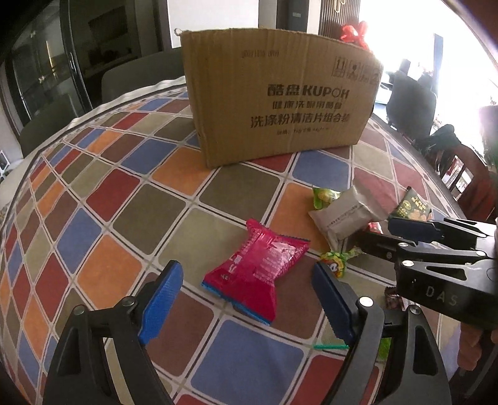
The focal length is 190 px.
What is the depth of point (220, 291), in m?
0.12
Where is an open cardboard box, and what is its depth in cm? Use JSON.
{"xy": [279, 103], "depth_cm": 16.2}
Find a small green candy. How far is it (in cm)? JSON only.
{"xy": [335, 262], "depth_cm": 12.7}
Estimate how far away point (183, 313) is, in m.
0.13
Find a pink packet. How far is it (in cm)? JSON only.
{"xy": [258, 268], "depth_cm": 12.2}
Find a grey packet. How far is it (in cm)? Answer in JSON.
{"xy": [345, 215], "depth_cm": 14.3}
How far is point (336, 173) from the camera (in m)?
0.21
